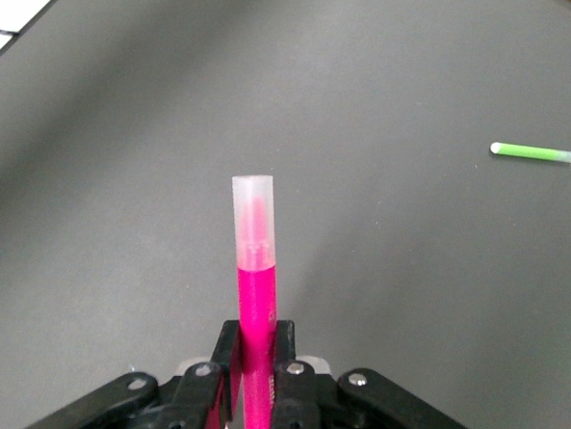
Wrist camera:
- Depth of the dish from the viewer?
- Not in frame
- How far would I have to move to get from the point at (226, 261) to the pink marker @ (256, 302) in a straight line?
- Roughly 32.4cm
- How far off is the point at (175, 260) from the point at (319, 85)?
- Roughly 30.6cm
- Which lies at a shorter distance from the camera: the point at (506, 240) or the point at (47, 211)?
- The point at (47, 211)
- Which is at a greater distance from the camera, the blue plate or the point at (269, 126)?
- Not in this picture
